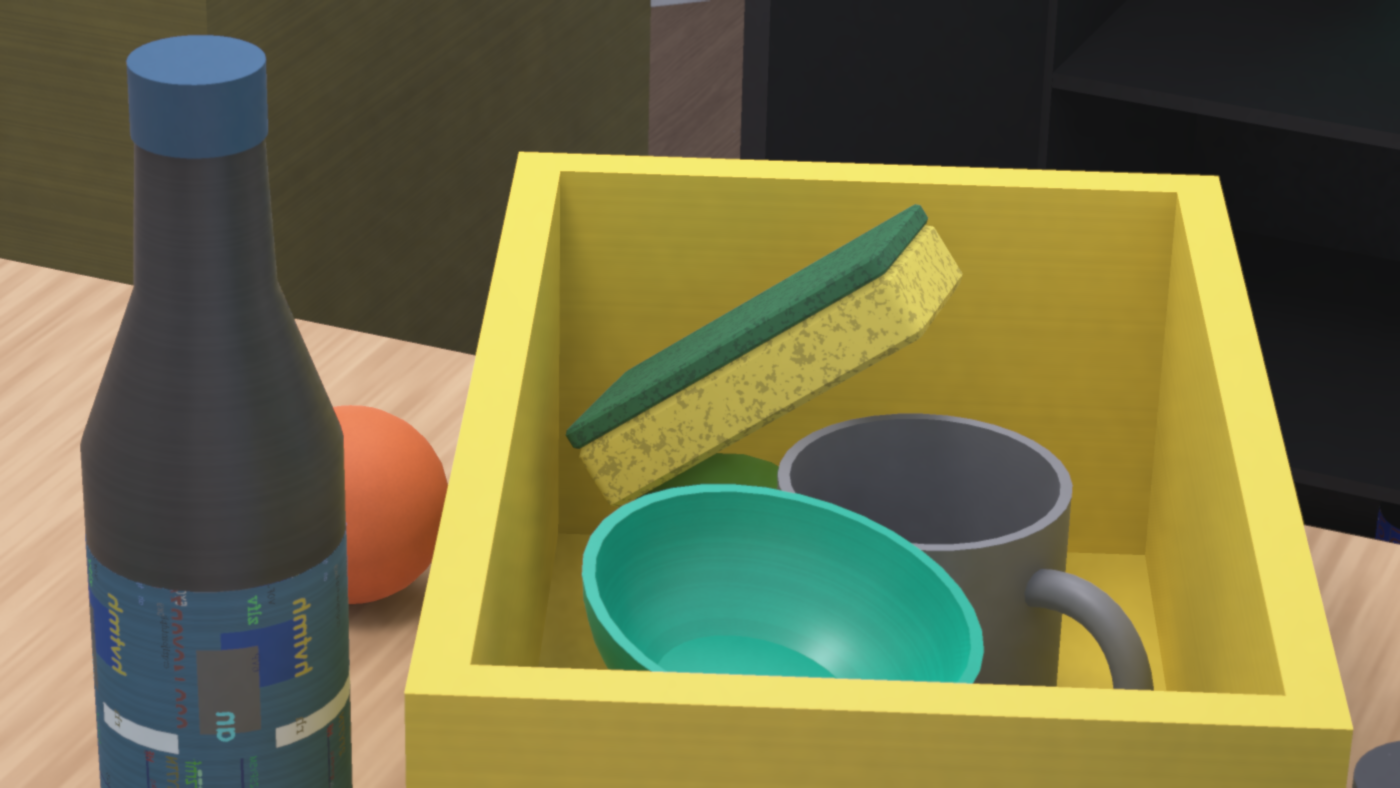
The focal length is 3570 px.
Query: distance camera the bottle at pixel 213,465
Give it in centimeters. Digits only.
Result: 78.9
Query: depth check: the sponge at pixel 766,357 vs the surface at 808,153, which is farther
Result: surface at 808,153
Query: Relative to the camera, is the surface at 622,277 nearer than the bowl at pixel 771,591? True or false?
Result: False
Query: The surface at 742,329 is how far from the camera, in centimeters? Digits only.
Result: 93.4
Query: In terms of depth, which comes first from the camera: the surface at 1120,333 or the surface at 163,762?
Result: surface at 163,762
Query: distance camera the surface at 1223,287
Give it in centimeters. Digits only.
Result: 94.9
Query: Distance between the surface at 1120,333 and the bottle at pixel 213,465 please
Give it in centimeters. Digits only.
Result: 33.2
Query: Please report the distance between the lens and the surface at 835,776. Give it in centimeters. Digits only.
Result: 75.9
